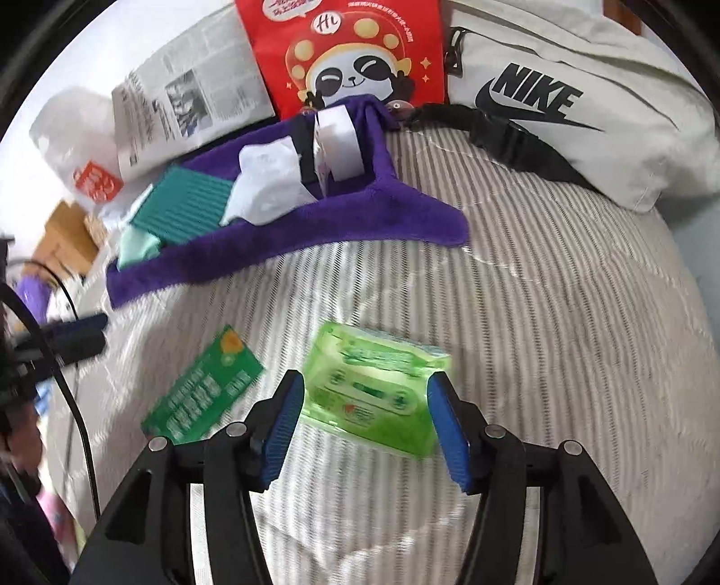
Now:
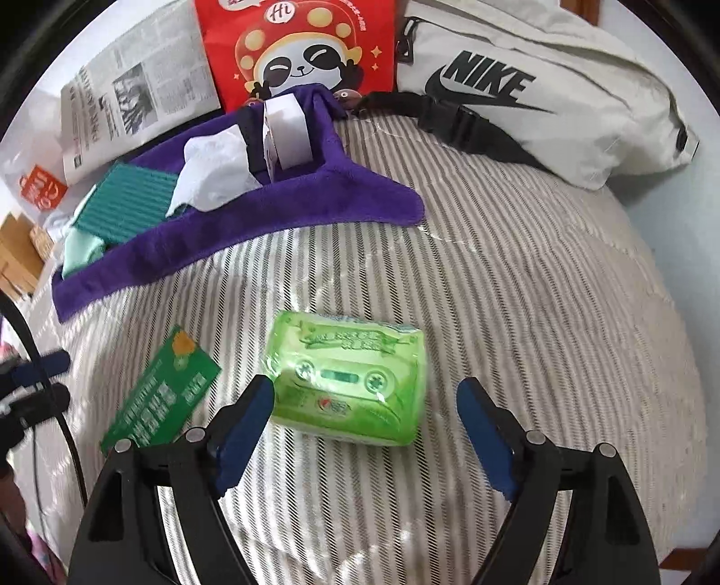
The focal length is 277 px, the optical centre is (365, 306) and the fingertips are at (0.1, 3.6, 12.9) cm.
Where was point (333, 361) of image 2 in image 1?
[365, 377]
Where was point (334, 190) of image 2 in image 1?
[381, 209]
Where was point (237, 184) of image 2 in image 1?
[290, 196]
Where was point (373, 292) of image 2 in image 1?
[413, 311]
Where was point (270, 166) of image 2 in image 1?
[322, 180]
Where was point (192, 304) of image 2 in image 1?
[243, 306]
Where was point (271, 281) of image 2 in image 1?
[318, 291]
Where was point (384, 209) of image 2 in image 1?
[429, 229]
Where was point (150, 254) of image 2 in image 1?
[205, 257]
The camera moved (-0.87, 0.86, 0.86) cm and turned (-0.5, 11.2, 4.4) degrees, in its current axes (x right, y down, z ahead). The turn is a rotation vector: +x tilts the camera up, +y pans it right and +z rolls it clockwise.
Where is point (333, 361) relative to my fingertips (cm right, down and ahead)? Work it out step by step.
Match in image 1: (365, 377)
Lens distortion: small
Corrected for the turn = (365, 377) rotated by (0.5, -11.2, -4.4) degrees = (316, 378)
Disparity in x = 316 - 333 = -17 px
Pixels from centre = 316 - 365 = -49 px
Depth = (focal length × move right - pixels from centre × move ahead) / disparity = (277 × (-0.87) - (-49) × 0.86) / (-17) = (-240.99 - (-42.14)) / (-17) = -198.85 / (-17) = 11.7 cm
Right of the camera = (x - centre x) × depth / focal length = (333 - 365) × 11.7 / 277 = -1.4 cm
Down from the camera = (y - centre y) × depth / focal length = (361 - 306) × 11.7 / 277 = 2.3 cm
From the fingertips = (right, down, depth) - fingertips = (-1.4, 2.3, 11.7) - (0.1, 3.6, 12.9) = (-1.5, -1.3, -1.2) cm
Is that point where the fingertips would close? maybe
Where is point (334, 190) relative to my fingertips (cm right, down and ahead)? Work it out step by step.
Match in image 1: (381, 209)
Lens distortion: too large to triangulate
Depth ≈ 16.7 cm
Right of the camera ≈ -2.0 cm
Down from the camera ≈ -7.4 cm
From the fingertips = (right, down, depth) - fingertips = (-2.0, -7.4, 16.7) - (0.1, 3.6, 12.9) = (-2.1, -11.0, 3.8) cm
Is that point where the fingertips would close? no
